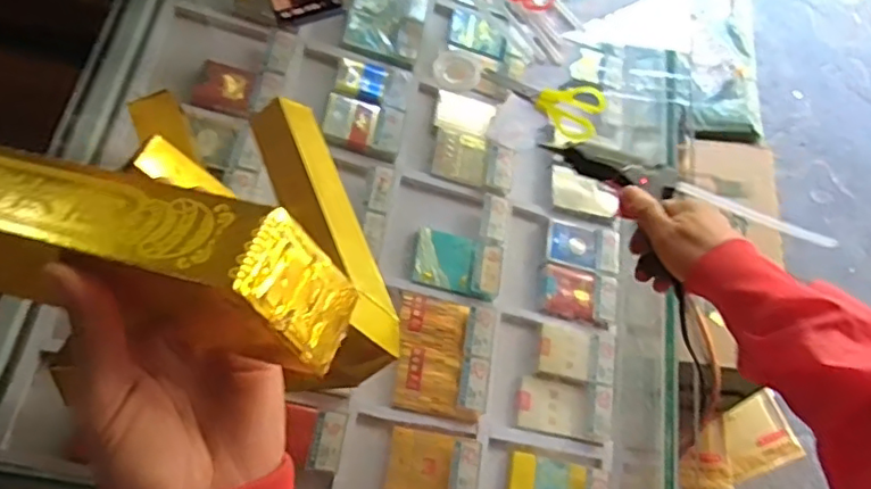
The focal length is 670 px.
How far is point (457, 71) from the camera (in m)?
0.68
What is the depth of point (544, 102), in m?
0.65
